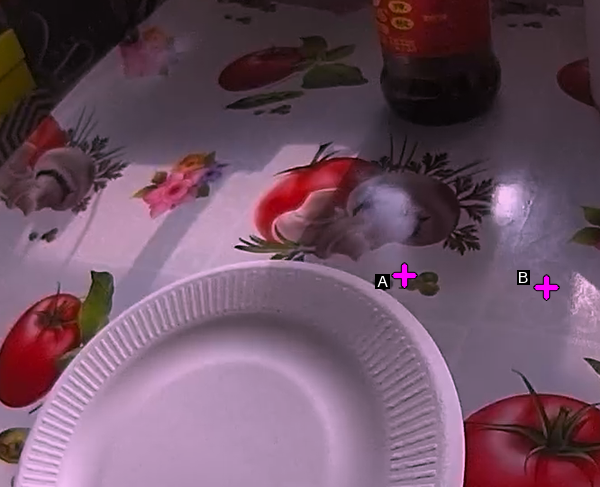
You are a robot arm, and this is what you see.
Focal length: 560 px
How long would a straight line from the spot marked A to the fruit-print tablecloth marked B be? about 0.056 metres
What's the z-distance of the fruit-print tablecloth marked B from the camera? about 0.192 metres
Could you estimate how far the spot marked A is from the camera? about 0.217 metres
